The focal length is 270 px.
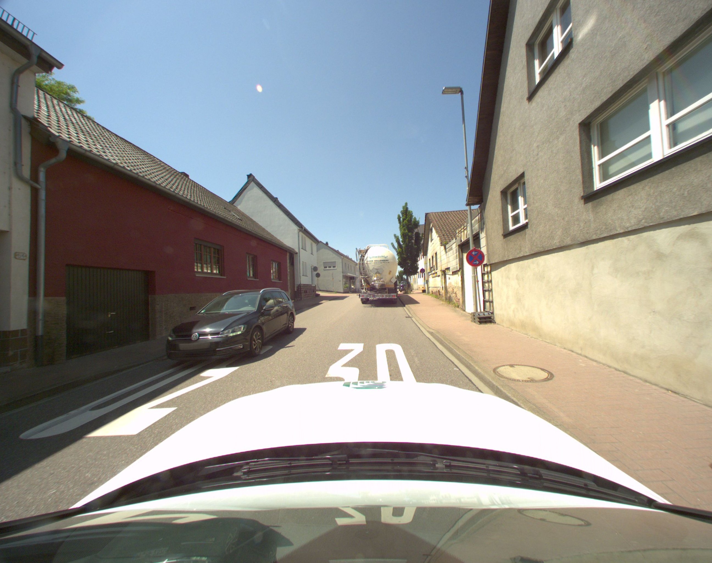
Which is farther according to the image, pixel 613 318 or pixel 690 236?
pixel 613 318

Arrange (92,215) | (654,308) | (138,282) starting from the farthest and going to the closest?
1. (138,282)
2. (92,215)
3. (654,308)

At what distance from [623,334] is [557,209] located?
230 cm

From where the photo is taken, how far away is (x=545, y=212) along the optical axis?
518 cm

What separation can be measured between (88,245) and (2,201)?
1.60m

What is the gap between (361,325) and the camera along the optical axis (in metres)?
9.51

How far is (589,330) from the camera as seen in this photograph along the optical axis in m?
4.27

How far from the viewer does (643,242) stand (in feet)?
10.8

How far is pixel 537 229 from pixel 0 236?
1061 centimetres

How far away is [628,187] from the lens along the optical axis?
3.40m

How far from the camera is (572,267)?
15.1 ft

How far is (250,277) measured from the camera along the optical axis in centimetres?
1573

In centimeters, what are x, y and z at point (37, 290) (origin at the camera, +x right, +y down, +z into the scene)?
(-661, 21, 544)

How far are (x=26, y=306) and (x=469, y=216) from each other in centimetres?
1225

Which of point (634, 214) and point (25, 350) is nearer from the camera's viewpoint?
point (634, 214)

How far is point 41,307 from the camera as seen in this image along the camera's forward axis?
5.48 meters

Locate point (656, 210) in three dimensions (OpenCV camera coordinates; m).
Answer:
(3.39, -0.78, 3.06)

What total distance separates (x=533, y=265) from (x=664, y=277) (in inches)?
108

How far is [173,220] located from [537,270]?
36.9ft

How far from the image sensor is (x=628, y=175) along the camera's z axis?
3371mm

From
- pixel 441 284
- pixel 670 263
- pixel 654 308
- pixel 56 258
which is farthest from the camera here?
pixel 441 284

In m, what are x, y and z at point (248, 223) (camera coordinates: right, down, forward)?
(-7.55, -3.74, 17.82)

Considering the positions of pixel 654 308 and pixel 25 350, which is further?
pixel 25 350
